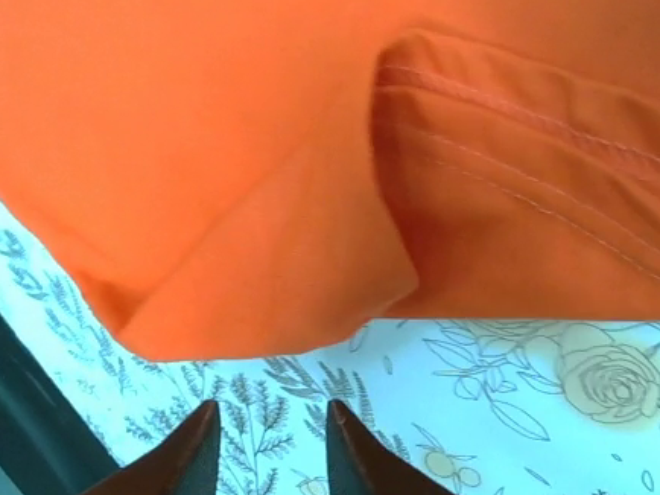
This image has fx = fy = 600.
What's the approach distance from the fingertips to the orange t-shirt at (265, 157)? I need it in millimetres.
Around 86mm
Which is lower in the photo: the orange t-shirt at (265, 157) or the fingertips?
The fingertips
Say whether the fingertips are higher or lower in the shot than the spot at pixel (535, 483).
Higher
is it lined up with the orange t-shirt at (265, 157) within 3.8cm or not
Yes
